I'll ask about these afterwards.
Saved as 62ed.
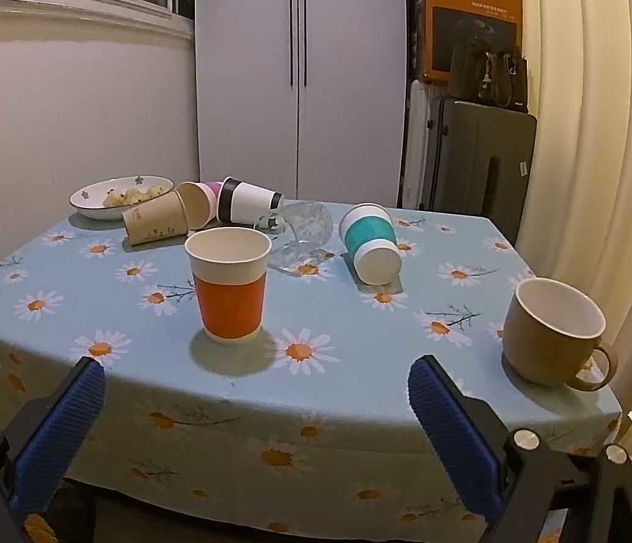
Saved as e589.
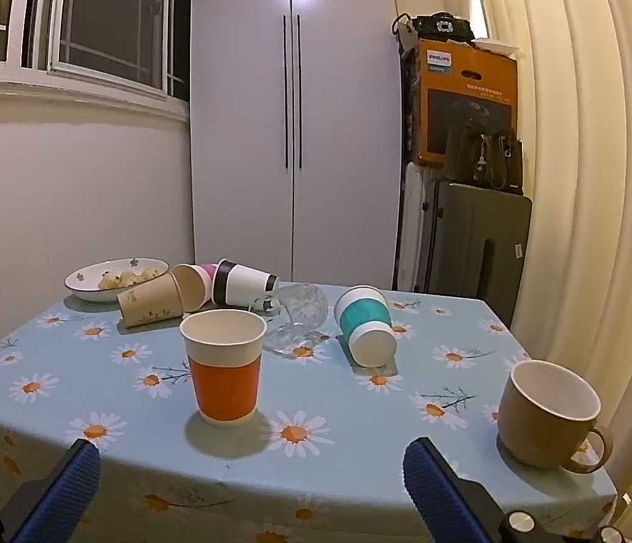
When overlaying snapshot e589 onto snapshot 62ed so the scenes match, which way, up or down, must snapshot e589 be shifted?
Up
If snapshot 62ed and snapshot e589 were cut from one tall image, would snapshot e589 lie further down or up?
Up
